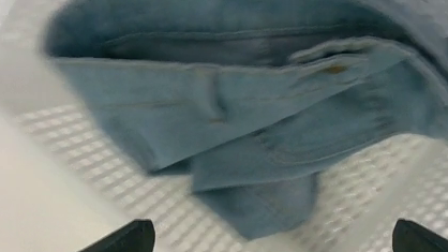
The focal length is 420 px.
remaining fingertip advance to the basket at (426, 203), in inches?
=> roughly 4.3 inches
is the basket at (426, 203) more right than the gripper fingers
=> yep
